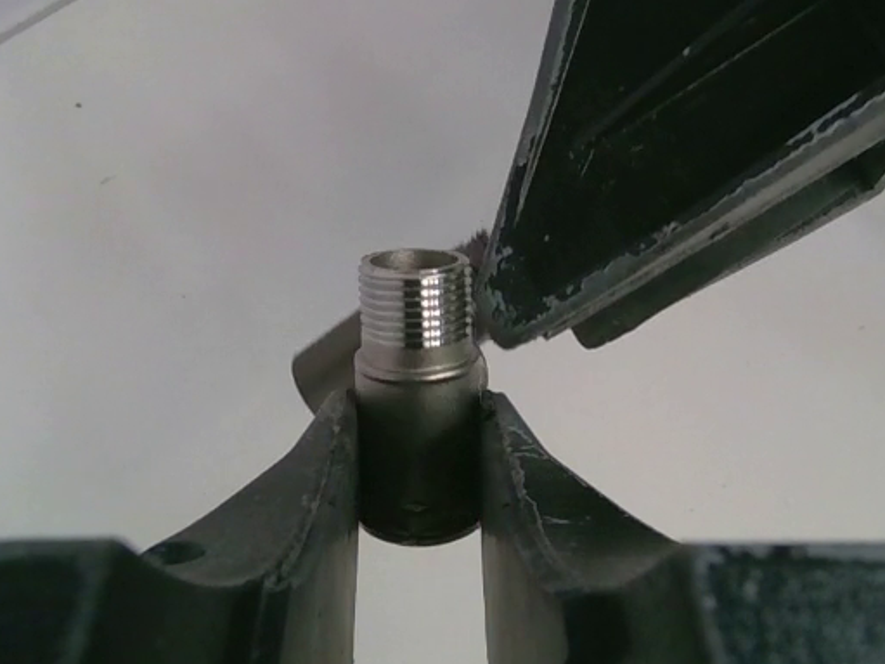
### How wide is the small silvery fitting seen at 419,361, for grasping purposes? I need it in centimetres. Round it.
2

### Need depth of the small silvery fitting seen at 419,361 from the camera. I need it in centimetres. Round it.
13

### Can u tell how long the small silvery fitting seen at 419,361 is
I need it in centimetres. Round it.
5

